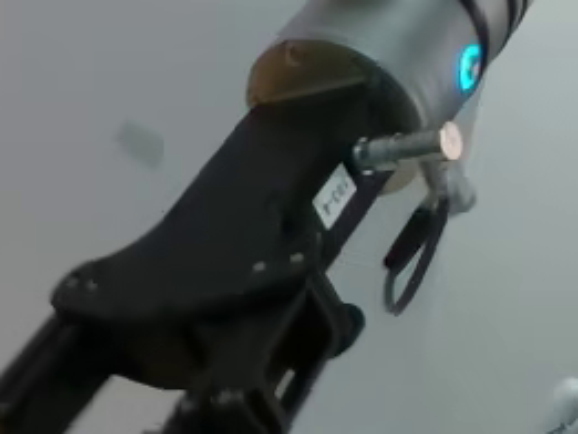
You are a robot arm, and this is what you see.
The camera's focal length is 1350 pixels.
nearer to lens (the surface at column 561, row 255 / the surface at column 373, row 353):
surface at column 373, row 353
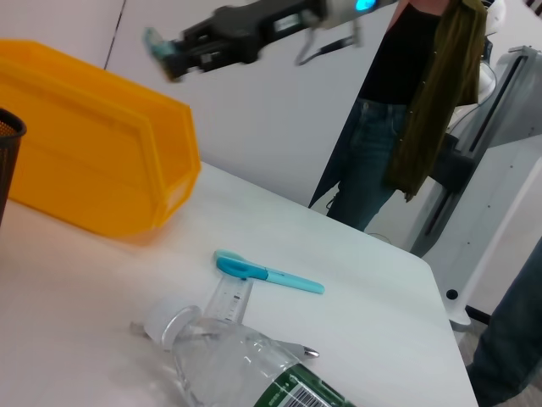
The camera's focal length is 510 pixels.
nearer to lens (the surface at column 484, row 76 / the surface at column 135, row 67):
surface at column 135, row 67
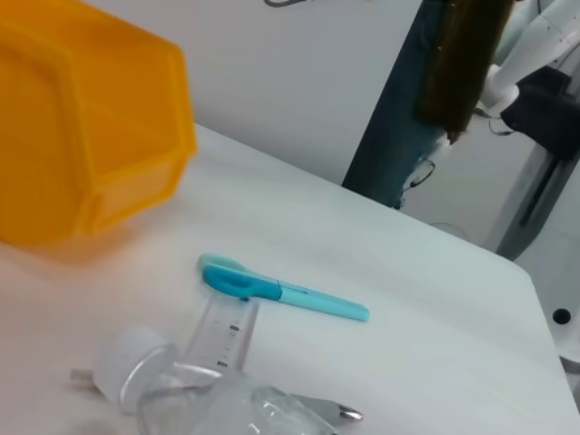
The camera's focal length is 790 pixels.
nearer to lens (the surface at column 275, row 41 / the surface at column 347, row 374):
surface at column 347, row 374
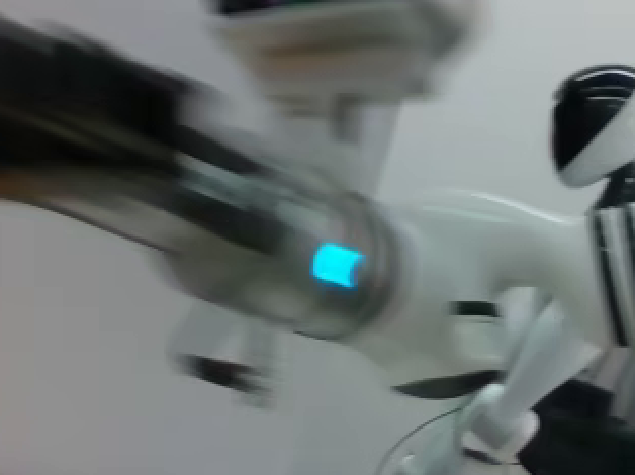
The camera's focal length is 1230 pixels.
nearer to lens (the surface at column 419, row 138 / the surface at column 241, row 415):
surface at column 241, row 415
